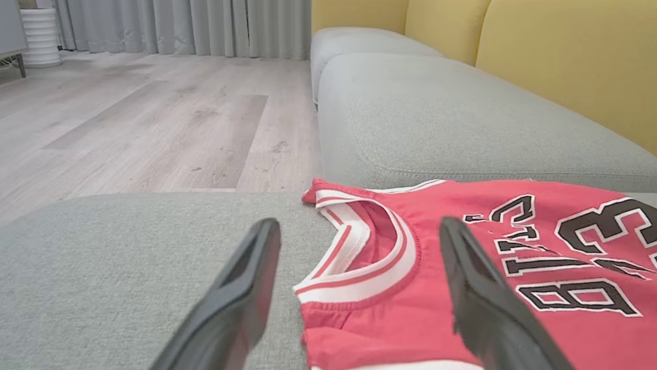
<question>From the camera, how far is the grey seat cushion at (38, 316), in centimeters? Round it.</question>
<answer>24 cm</answer>
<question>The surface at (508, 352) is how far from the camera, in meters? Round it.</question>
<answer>0.07 m</answer>
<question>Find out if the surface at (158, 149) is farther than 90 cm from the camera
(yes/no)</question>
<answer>yes</answer>
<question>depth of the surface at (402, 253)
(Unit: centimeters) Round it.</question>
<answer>27 cm</answer>
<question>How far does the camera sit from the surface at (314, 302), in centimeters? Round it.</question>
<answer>23 cm</answer>
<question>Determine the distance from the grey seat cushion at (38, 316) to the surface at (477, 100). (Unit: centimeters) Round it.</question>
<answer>79 cm</answer>
